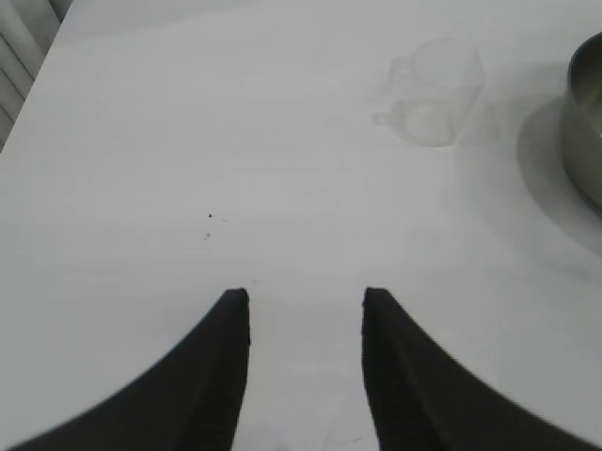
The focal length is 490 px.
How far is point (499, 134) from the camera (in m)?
0.479
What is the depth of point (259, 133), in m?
0.488
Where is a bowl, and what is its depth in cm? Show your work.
Location: (585, 123)
Opposite edges: (581, 44), (581, 192)
Size in pixels = 192 - 44 = 148 px
Physical size: about 12.6 cm
Distance from the camera = focal length * physical size / size in pixels = 490 * 12.6 / 148 = 41.7 cm
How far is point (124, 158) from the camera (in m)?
0.478
